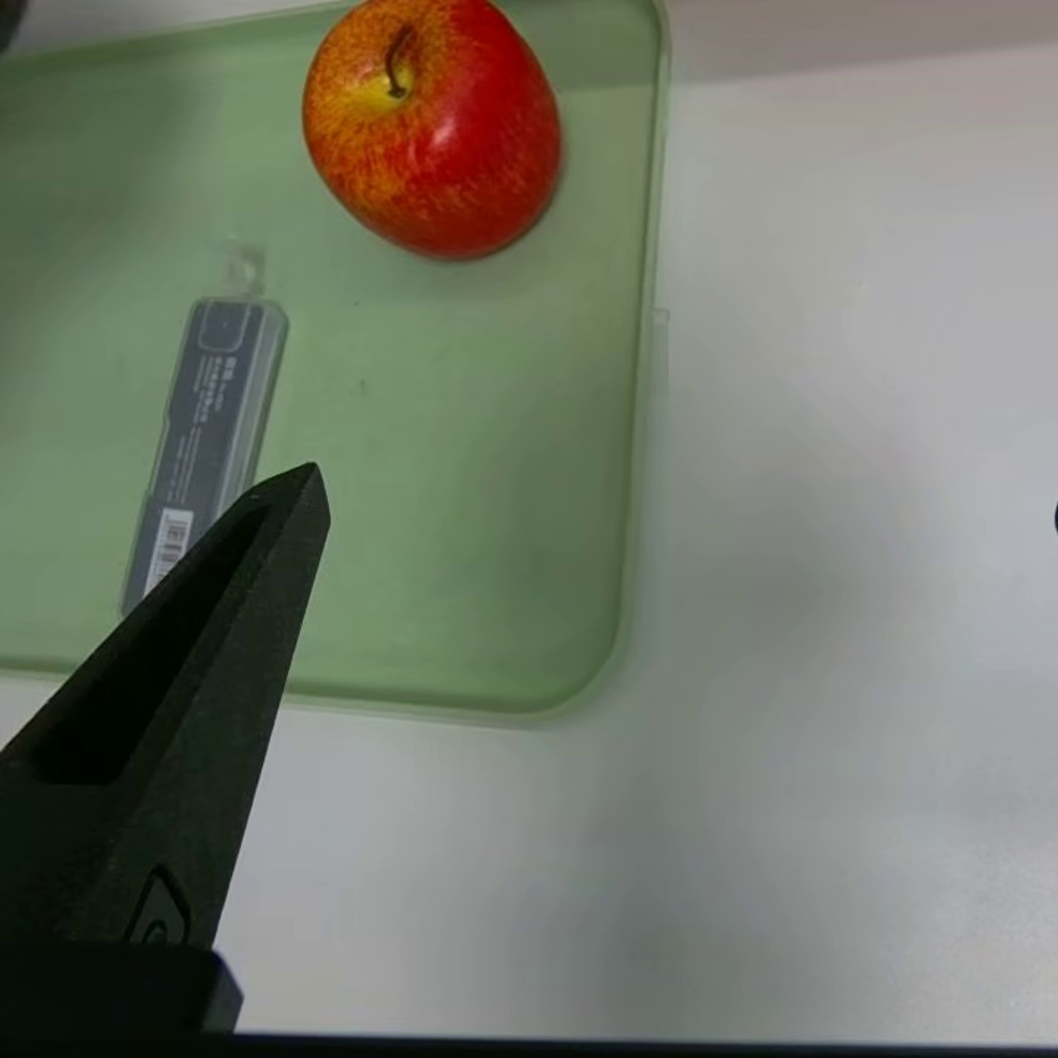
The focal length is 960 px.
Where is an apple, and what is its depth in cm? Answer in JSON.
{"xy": [432, 115], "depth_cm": 27.9}
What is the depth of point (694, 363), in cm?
31.7
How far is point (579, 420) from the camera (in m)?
0.32
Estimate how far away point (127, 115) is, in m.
0.41
